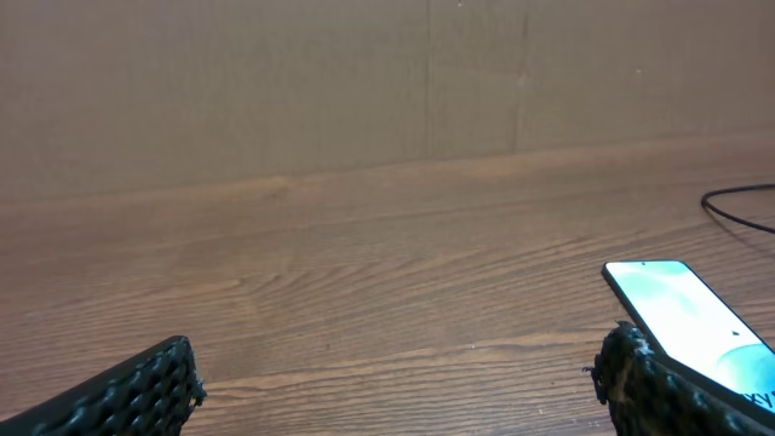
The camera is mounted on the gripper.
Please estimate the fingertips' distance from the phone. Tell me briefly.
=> Distance from the claw tips to the phone is estimated at 12.4 in.
